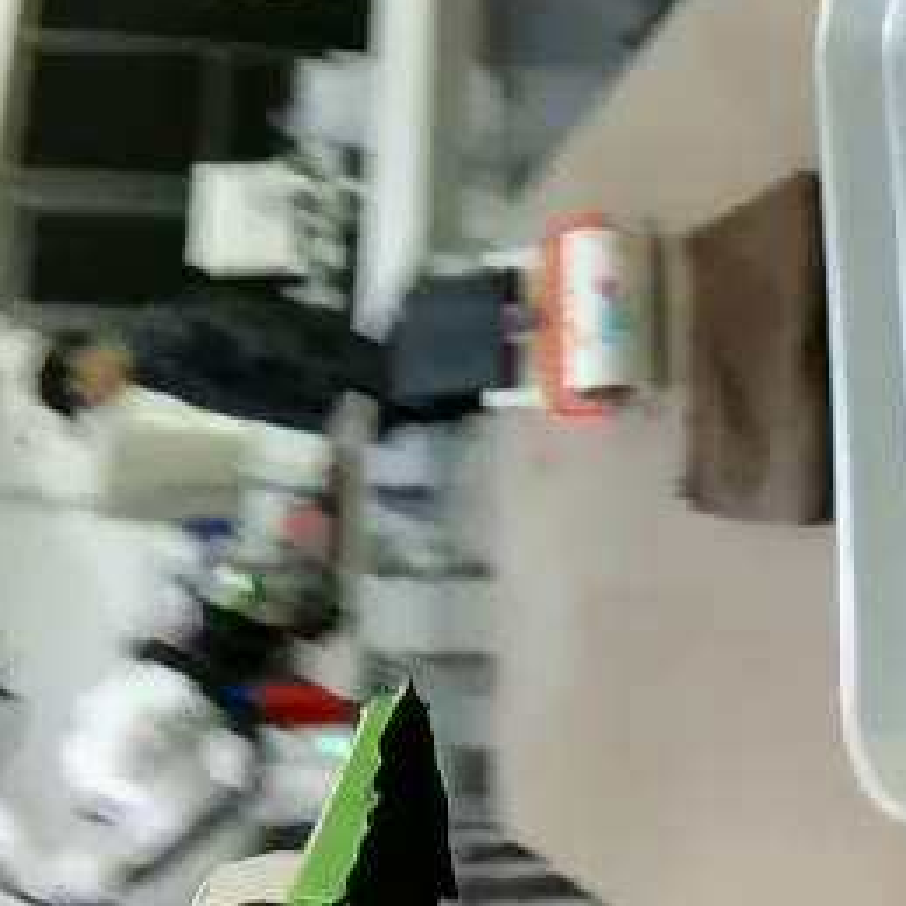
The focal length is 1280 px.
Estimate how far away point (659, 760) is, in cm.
75.3
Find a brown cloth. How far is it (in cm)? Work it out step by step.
Location: (760, 397)
Endpoints: (757, 197), (757, 519)
Span in pixels = 519 - 197 = 322 px
Physical span ≈ 16.0 cm
Distance = focal length · physical span / span in pixels = 1280 · 16.0 / 322 = 63.6 cm
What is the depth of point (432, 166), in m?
2.041
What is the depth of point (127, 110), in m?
5.865
